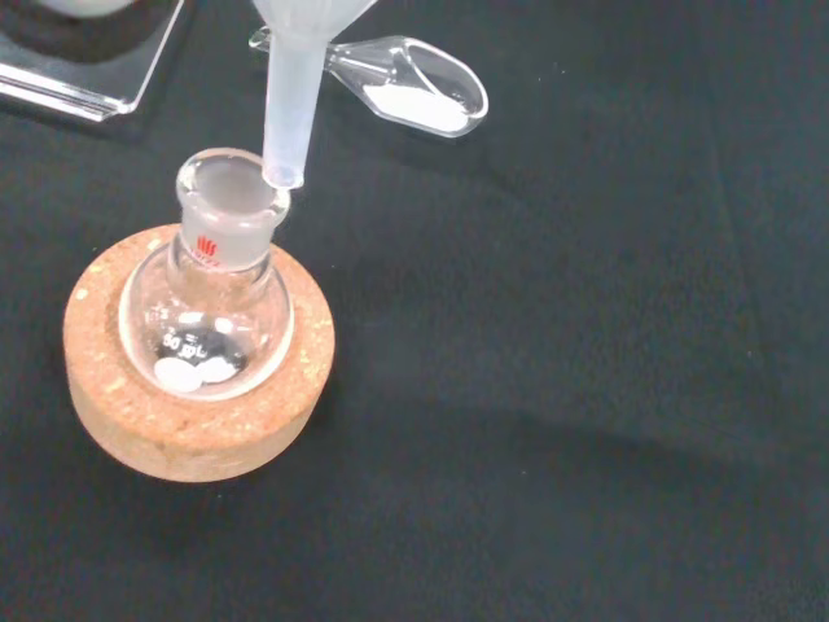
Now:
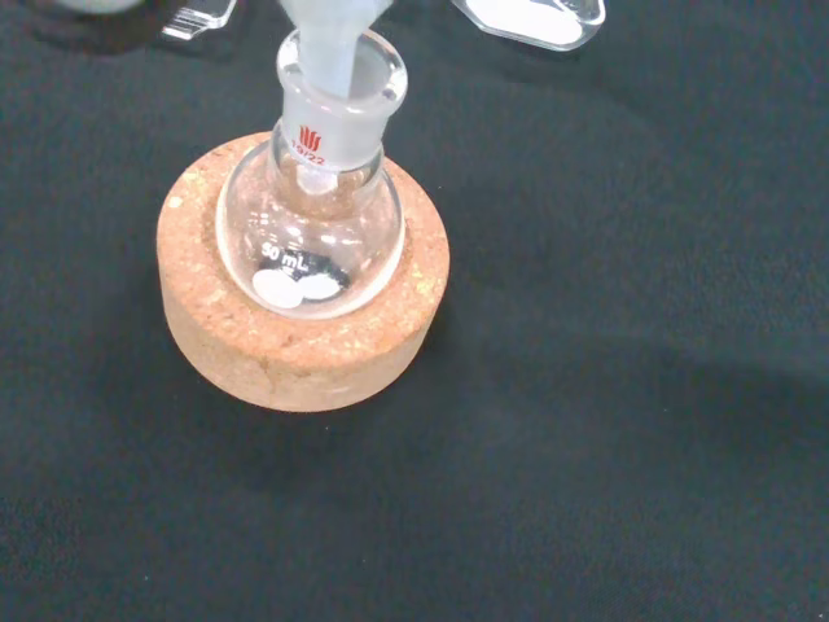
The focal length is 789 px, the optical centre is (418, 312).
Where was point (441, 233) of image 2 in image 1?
[327, 321]
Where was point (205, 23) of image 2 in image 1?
[114, 108]
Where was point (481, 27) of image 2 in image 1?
[377, 114]
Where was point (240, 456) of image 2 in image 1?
[137, 526]
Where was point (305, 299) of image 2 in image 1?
[203, 383]
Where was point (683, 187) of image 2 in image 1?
[551, 267]
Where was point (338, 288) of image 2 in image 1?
[234, 371]
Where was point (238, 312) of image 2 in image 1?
[138, 399]
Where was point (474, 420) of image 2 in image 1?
[355, 486]
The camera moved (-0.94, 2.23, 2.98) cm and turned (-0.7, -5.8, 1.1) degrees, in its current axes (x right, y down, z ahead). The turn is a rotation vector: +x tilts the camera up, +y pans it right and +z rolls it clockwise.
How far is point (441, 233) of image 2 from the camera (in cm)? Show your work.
Same point in image 1: (327, 321)
Lens distortion: small
With the camera's turn undone = (327, 321) rotated by (0.7, 5.8, -1.1) degrees = (407, 312)
Parallax in y = 312 - 233 = 79 px
Pixels from centre = 312 - 312 = 0 px
Depth = (focal length * move down - pixels from centre * move ahead) / parallax = (789 * 2.23 - 0 * 2.98) / 79 = (1759.47 - 0) / 79 = 1759.47 / 79 = 22.3 cm
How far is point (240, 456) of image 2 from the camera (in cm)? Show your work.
Same point in image 1: (137, 526)
Lens distortion: small
With the camera's turn undone = (137, 526) rotated by (0.7, 5.8, -1.1) degrees = (229, 514)
Parallax in y = 514 - 456 = 58 px
Pixels from centre = 514 - 312 = 202 px
Depth = (focal length * move down - pixels from centre * move ahead) / parallax = (789 * 2.23 - 202 * 2.98) / 58 = (1759.47 - 601.96) / 58 = 1157.51 / 58 = 20.0 cm
